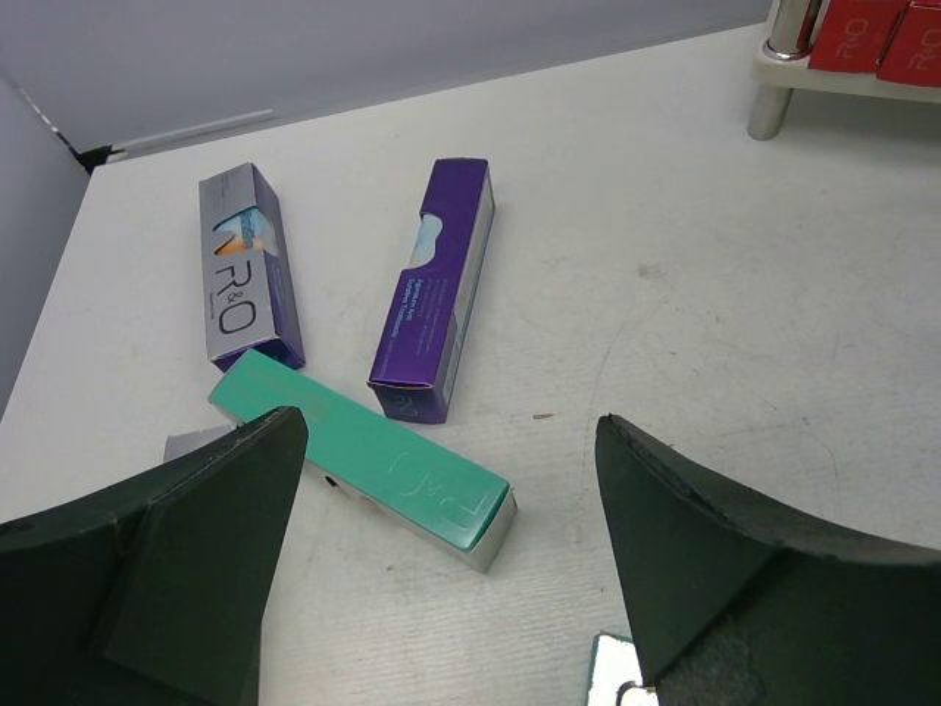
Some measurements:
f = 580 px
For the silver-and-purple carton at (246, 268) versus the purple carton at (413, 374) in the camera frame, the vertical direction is up.
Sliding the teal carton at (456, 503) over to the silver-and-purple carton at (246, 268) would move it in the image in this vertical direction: up.
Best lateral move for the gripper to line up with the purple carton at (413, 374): left.
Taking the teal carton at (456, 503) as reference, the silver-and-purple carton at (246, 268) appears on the left side in the photo.
